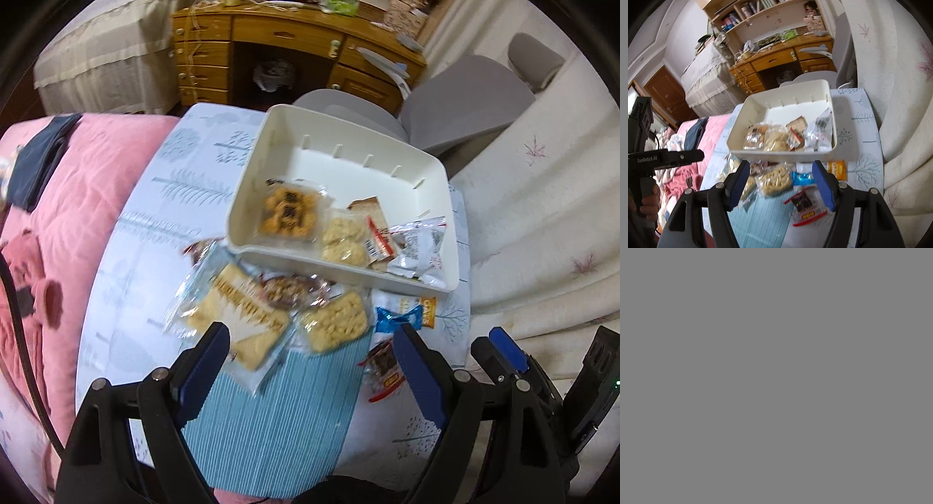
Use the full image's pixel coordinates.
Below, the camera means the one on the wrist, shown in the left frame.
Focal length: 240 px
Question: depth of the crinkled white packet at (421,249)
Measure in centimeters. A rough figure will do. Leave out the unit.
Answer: 31

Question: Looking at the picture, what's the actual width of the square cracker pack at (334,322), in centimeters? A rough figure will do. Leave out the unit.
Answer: 6

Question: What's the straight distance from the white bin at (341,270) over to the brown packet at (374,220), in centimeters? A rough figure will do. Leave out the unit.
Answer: 15

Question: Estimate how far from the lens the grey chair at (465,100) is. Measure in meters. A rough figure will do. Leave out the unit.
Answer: 0.44

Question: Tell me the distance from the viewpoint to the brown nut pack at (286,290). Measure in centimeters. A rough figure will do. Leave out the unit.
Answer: 28

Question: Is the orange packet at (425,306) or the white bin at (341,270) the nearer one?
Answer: white bin

